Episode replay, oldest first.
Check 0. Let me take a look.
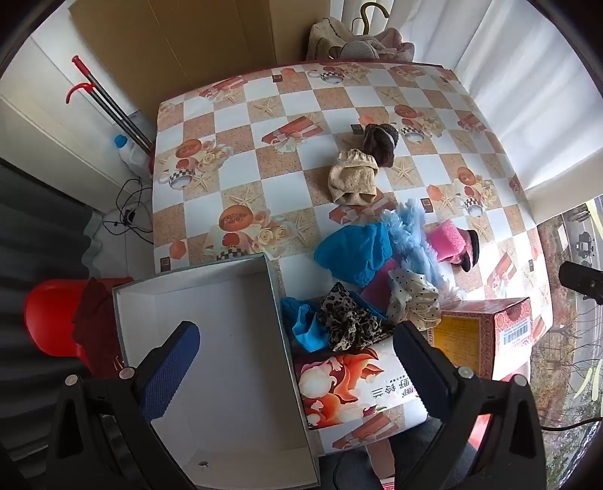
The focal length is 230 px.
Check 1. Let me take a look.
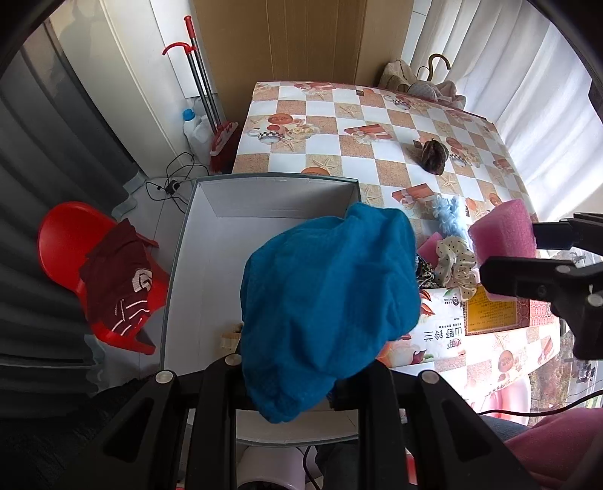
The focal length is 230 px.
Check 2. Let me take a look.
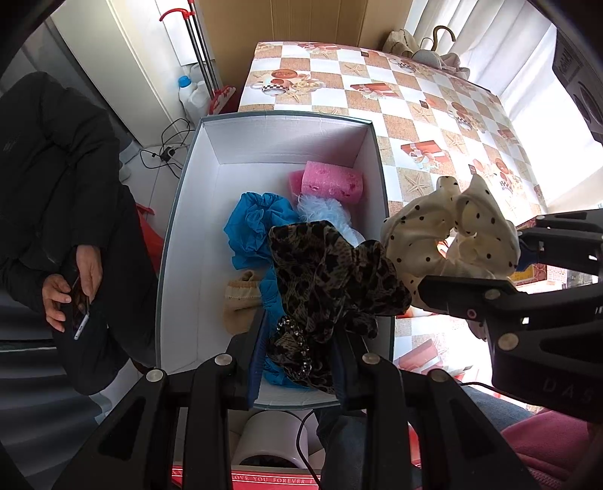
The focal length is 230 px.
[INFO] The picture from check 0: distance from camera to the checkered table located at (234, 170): 34.5 centimeters.
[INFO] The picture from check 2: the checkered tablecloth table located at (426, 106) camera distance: 36.3 centimeters.
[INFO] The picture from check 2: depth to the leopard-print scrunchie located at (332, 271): 9.0 centimeters.
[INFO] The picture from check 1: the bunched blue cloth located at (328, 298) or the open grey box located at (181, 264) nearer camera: The bunched blue cloth.
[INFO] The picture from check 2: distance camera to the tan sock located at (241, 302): 23.7 centimeters.
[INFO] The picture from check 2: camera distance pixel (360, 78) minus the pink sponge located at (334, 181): 12.4 centimeters.
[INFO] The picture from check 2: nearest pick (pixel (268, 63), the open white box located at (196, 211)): The open white box located at (196, 211).
